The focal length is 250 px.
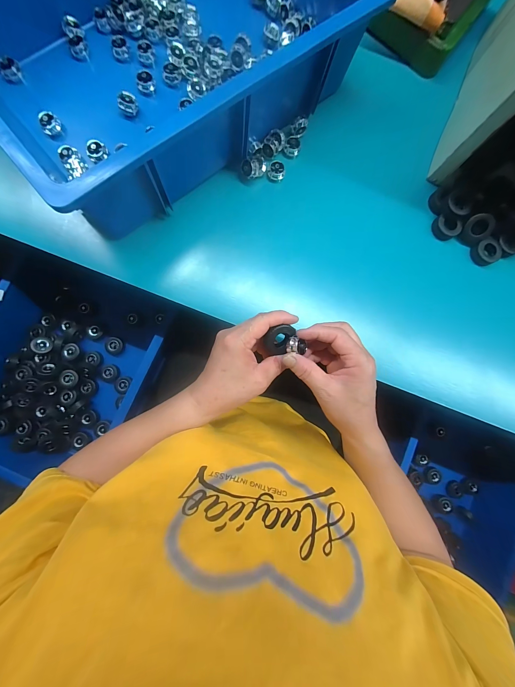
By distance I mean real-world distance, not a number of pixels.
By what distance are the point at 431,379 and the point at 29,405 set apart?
3.032 feet

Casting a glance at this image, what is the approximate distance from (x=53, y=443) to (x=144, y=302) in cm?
34.4

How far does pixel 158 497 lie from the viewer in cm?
19.6

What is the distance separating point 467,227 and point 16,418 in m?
0.877

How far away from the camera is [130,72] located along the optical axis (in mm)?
362

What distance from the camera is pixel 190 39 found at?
35.6 centimetres

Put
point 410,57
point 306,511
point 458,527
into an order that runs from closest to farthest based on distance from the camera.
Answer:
point 306,511 → point 410,57 → point 458,527

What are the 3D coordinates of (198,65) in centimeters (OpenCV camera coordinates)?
(-8.2, -38.3, 35.1)

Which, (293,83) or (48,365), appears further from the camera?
(48,365)

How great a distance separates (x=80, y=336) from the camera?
545 mm

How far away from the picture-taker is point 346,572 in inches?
7.02

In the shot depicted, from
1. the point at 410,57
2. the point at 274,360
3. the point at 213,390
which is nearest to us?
the point at 213,390

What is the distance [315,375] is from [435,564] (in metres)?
0.238

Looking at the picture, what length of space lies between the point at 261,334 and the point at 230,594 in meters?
0.195

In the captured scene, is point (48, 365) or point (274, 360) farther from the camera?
point (48, 365)

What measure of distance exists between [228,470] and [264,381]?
0.090 metres

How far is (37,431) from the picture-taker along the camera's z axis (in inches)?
20.85

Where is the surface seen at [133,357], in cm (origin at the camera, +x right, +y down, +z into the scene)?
(-27.4, 3.0, 56.1)

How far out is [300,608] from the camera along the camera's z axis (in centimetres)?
15.2

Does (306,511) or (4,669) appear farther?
(306,511)

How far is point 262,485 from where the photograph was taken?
8.67 inches

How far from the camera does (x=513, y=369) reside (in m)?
0.564

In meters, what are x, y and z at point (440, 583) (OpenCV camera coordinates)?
(0.179, 0.235, 0.249)
